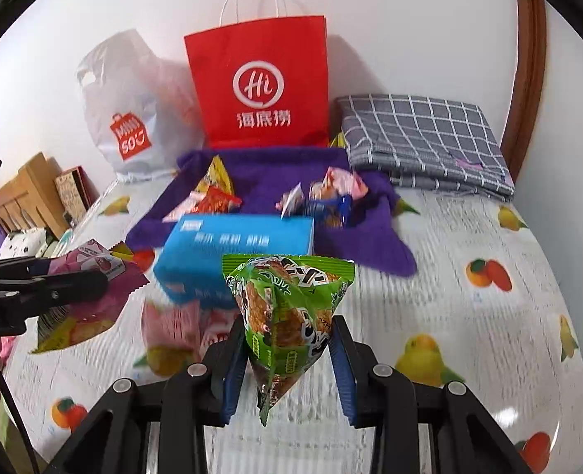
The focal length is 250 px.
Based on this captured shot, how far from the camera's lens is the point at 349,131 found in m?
0.401

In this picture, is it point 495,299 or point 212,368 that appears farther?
point 495,299

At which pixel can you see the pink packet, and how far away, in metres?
(114, 294), 0.134 metres

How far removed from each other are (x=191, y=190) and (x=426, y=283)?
0.383 meters

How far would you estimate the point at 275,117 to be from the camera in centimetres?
40.4

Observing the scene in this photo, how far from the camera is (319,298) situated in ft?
0.327

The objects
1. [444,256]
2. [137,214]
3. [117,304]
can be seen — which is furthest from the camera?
[137,214]

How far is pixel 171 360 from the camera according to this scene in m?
0.210

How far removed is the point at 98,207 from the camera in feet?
1.409

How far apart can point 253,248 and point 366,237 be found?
12.5 centimetres

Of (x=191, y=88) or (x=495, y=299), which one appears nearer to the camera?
(x=495, y=299)

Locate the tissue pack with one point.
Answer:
(234, 249)

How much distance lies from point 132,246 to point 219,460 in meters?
0.307

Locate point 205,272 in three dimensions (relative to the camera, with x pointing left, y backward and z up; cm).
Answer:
(7.8, -22.0, -3.1)

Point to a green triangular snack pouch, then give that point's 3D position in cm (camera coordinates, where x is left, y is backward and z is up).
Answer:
[288,311], at (0.1, -8.4, -2.5)

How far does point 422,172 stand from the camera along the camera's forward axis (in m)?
0.358

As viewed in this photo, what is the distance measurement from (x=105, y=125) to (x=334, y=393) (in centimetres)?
58.9

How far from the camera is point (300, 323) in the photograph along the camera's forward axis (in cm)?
8.5

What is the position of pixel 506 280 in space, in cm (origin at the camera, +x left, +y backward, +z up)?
(-28.7, -24.5, -5.1)

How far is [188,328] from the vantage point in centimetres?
21.8
